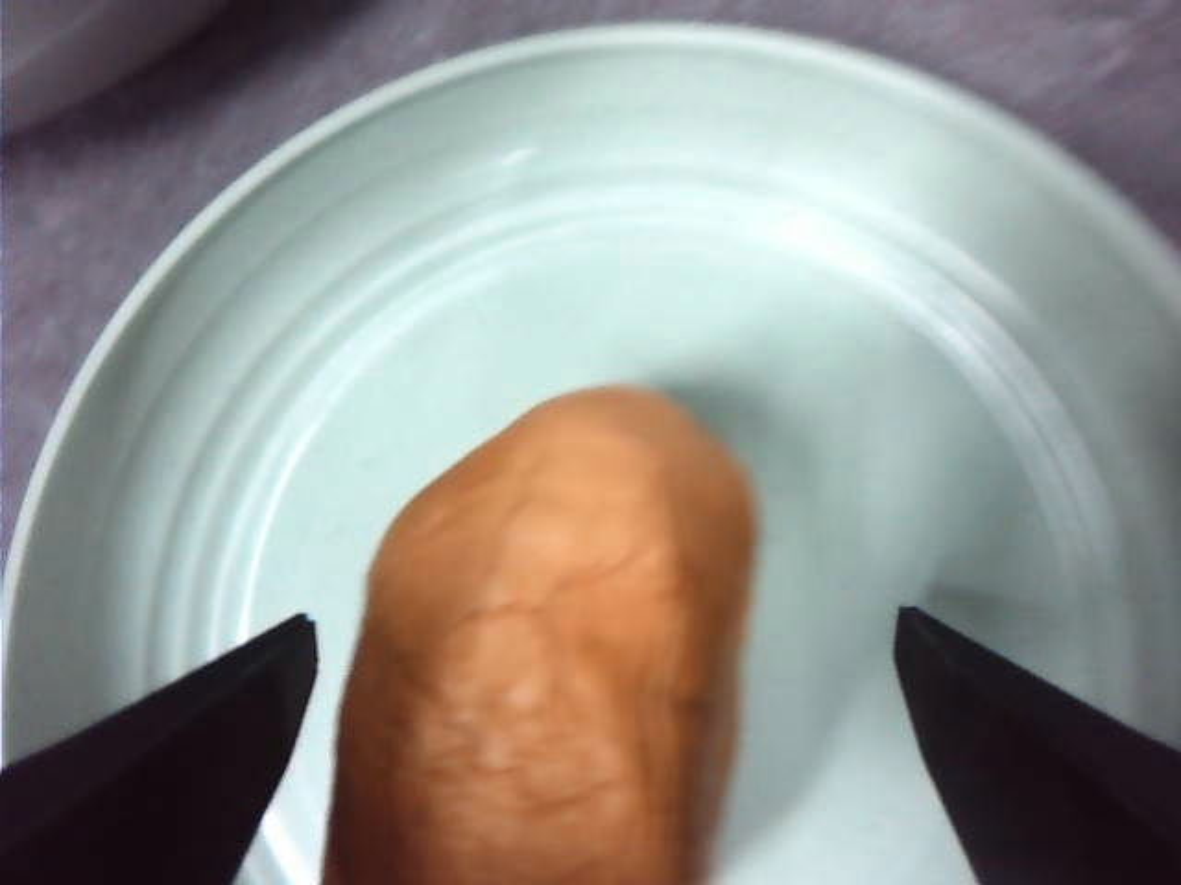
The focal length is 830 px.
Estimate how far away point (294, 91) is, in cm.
17.5
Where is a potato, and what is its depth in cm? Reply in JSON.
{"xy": [539, 710], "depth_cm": 9.6}
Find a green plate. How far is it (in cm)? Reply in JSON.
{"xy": [781, 231], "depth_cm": 14.3}
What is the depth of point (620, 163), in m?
0.145
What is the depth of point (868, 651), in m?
0.137
